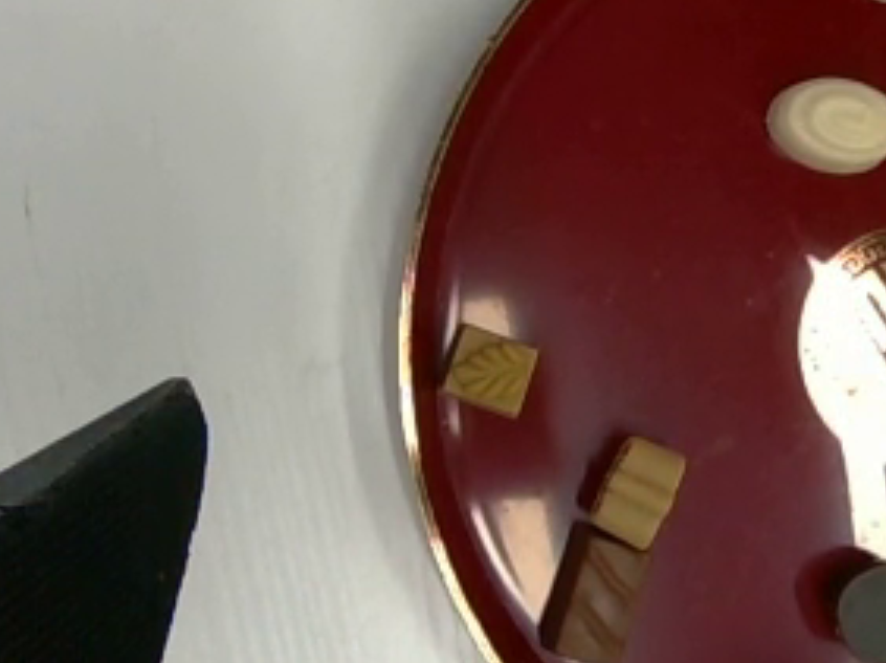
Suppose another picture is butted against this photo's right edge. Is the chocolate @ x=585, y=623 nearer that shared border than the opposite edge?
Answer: yes
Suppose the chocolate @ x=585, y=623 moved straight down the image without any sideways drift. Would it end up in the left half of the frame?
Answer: no
